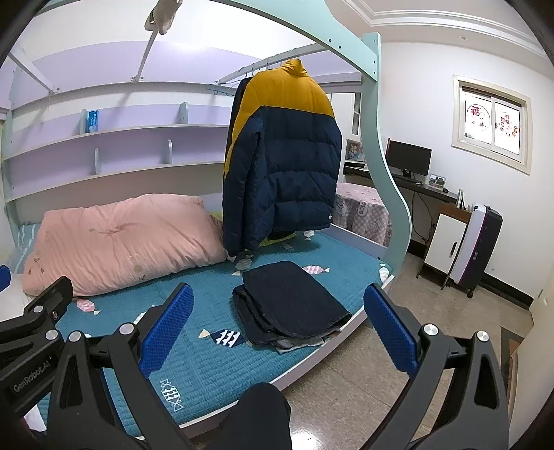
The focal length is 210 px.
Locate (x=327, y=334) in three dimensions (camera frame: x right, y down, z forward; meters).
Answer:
(0.166, 0.354, 0.617)

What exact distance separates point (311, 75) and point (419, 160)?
5.407 feet

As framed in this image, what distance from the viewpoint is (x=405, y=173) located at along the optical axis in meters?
2.09

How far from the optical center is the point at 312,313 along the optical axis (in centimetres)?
62.2

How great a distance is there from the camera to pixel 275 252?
109.5 centimetres

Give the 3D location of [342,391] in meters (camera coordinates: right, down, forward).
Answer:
(0.322, 0.800, 0.762)

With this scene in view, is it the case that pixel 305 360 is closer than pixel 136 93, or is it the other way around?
pixel 305 360

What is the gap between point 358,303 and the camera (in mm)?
773

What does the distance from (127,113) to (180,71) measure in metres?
0.43

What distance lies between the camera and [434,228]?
1.55 m

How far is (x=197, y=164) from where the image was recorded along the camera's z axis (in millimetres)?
1226

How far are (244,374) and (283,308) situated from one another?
244 mm

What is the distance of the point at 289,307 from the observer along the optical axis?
639mm

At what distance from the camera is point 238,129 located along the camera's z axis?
67.3 centimetres

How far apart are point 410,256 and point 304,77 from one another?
2.16 meters

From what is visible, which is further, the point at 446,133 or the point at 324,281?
the point at 446,133

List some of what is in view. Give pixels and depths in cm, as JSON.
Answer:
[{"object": "quilt", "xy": [121, 239], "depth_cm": 67.9}, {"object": "bed frame post", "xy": [384, 173], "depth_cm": 94.2}, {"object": "puffer jacket", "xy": [284, 156], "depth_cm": 83.3}, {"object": "rail", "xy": [242, 71], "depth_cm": 96.3}]

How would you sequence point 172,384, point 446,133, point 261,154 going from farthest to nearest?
1. point 446,133
2. point 261,154
3. point 172,384
